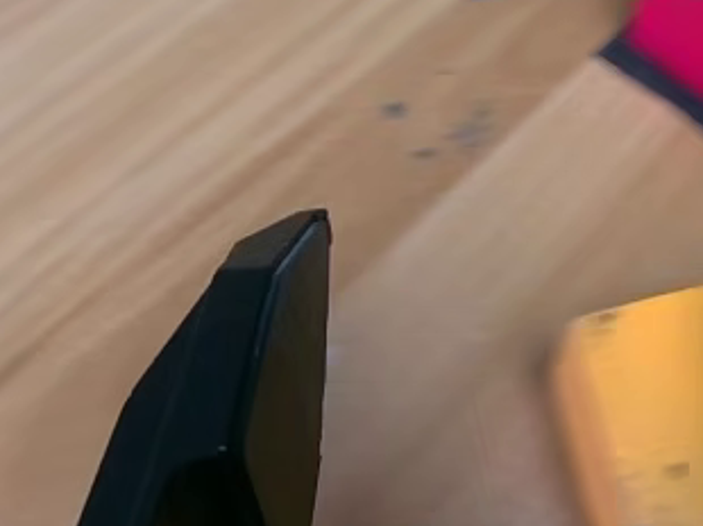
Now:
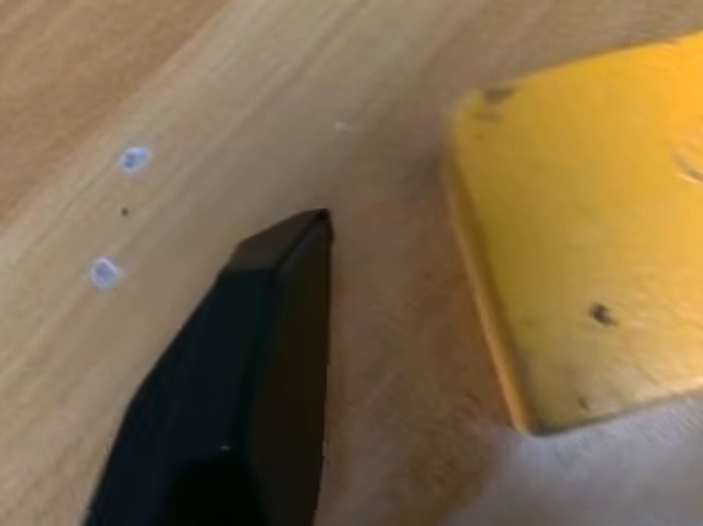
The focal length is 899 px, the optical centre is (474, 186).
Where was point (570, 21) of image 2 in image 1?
[643, 261]
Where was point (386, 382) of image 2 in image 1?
out of view
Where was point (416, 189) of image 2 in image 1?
[530, 385]
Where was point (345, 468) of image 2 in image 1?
out of view
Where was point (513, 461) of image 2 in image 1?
out of view
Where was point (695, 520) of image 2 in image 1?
out of view
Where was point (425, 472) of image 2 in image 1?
out of view
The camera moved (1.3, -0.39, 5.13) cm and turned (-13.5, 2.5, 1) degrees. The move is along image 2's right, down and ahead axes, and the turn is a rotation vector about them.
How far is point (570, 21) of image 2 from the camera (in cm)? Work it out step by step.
Match in image 1: (643, 261)
Lens distortion: small
With the camera's turn undone = (643, 261) rotated by (13.5, -2.5, -1) degrees = (603, 45)
Parallax in x = 603 - 570 = 33 px
Pixels from centre = 603 - 474 = 129 px
Depth = (focal length · move right - pixels from centre · move ahead) / parallax = (899 · 1.3 - 129 · 5.13) / 33 = (1168.7 - 661.77) / 33 = 506.93 / 33 = 15.4 cm
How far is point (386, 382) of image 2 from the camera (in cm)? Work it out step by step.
Match in image 1: out of view, so can't triangulate
Depth by eye ≈ 13.1 cm
